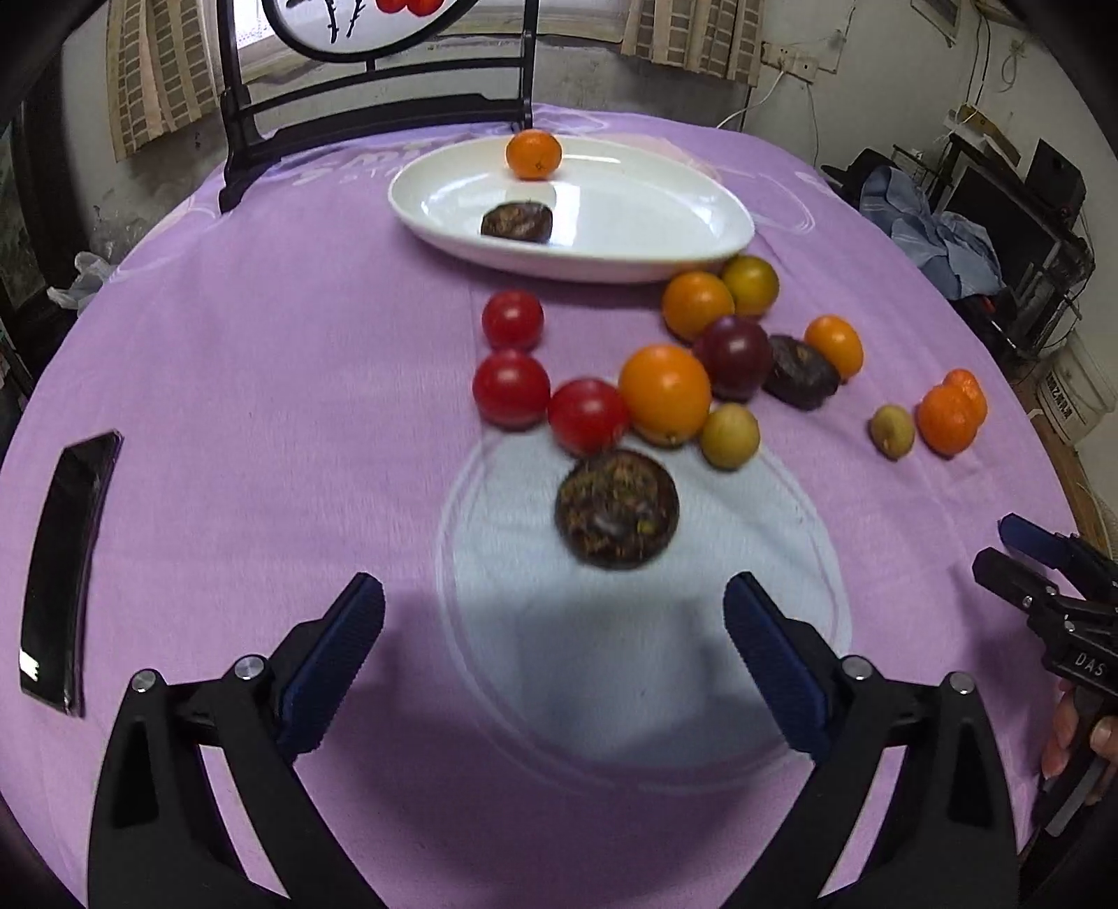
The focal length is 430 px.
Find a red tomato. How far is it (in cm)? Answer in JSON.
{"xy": [587, 414], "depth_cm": 15.0}
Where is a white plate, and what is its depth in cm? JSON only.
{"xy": [638, 216], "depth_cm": 27.9}
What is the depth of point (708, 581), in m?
0.142
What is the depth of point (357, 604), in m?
0.094
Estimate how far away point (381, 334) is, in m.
0.197
